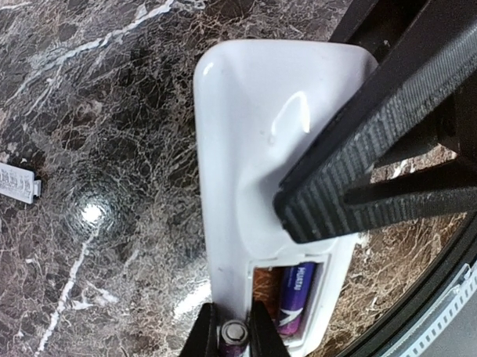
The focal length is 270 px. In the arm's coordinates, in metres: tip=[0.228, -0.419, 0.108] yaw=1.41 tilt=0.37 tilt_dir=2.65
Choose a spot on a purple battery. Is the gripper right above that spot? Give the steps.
Purple battery: pixel (298, 276)
Going straight down, the gripper lands at: (216, 239)
Error right in the picture ≈ 0.019 m
Error up in the picture ≈ 0.020 m (as if seen from straight overhead; perspective puts the point's pixel below the landing spot)
Picture right, in the arm's axes = (cos(yaw), sin(yaw)) = (cos(1.41), sin(1.41)) = (0.160, 0.987)
Picture up, in the arm's axes = (-sin(yaw), cos(yaw)) = (-0.987, 0.160)
Move = error right × picture right + error up × picture up = 0.019 × (0.160, 0.987) + 0.020 × (-0.987, 0.160) = (-0.017, 0.022) m
Goal = tip + move = (0.228, -0.419) + (-0.017, 0.022) = (0.211, -0.397) m
Length of the move = √((-0.017)² + 0.022²) = 0.028 m
Lined up (within 0.02 m)? 0.028 ≥ 0.02, so no
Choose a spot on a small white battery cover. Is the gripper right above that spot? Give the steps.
Small white battery cover: pixel (10, 181)
Going straight down, the gripper lands at: (216, 239)
Error right in the picture ≈ -0.158 m
Error up in the picture ≈ 0.044 m
Picture right, in the arm's axes = (cos(yaw), sin(yaw)) = (cos(1.41), sin(1.41)) = (0.160, 0.987)
Picture up, in the arm's axes = (-sin(yaw), cos(yaw)) = (-0.987, 0.160)
Move = error right × picture right + error up × picture up = -0.158 × (0.160, 0.987) + 0.044 × (-0.987, 0.160) = (-0.069, -0.149) m
Goal = tip + move = (0.228, -0.419) + (-0.069, -0.149) = (0.159, -0.568) m
Length of the move = √((-0.069)² + (-0.149)²) = 0.164 m
Lined up (within 0.02 m)? 0.164 ≥ 0.02, so no
